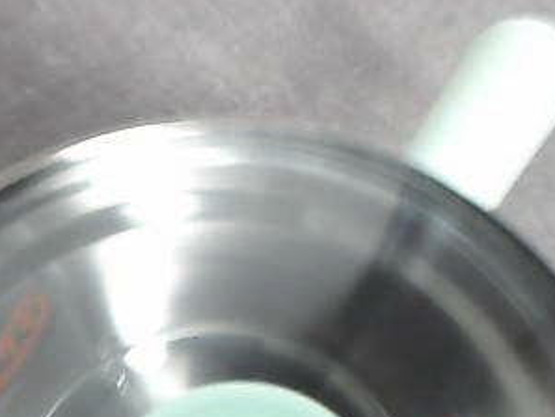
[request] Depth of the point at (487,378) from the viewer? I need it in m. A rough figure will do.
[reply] 0.17
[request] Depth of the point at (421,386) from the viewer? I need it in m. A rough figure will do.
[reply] 0.17
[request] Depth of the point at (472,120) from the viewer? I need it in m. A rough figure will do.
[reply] 0.23
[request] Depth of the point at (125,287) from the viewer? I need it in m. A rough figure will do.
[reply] 0.17
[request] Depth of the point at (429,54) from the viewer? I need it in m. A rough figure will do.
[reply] 0.38
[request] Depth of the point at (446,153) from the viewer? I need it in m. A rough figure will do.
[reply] 0.23
